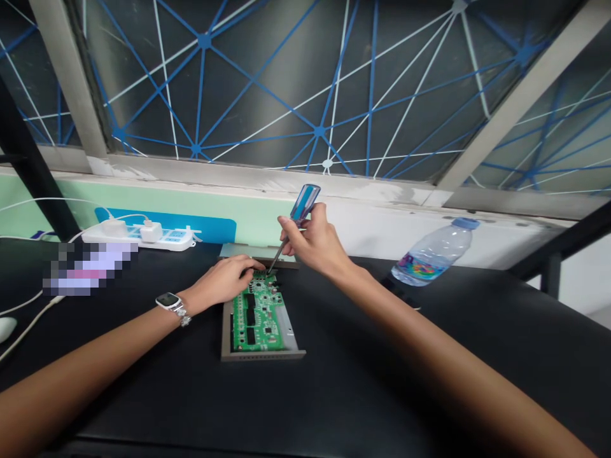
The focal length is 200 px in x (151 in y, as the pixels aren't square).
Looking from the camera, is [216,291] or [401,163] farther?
[401,163]

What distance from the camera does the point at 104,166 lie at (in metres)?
0.360

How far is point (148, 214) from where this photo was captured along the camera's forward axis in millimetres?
393

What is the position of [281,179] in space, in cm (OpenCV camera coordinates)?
(-6.0, -15.9, 48.8)

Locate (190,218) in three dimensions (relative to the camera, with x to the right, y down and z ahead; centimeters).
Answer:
(-27.4, -3.4, 42.9)

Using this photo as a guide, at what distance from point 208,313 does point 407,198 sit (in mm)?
569

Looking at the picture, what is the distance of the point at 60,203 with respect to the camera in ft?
1.013

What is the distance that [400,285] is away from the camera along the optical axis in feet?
1.804

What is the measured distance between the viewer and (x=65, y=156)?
1.146 ft

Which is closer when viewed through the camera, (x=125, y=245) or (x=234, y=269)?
(x=234, y=269)

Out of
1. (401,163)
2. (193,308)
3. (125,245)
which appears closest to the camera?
(193,308)

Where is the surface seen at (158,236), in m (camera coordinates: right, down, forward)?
(-0.325, 0.024, 0.378)

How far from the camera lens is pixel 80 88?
10.62 inches

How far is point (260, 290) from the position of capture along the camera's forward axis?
1.159ft

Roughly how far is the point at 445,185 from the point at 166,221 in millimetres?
680

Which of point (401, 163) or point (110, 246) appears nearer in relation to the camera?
point (110, 246)

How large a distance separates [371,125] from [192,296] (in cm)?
53.7

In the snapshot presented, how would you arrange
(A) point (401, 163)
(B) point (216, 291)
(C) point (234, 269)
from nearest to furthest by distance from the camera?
1. (B) point (216, 291)
2. (C) point (234, 269)
3. (A) point (401, 163)

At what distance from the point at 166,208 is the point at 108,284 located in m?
0.240

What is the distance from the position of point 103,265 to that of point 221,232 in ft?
0.862

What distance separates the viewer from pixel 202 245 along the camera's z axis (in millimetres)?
449

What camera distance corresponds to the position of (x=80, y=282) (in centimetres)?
27.0

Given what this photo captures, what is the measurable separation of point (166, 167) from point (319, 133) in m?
0.359
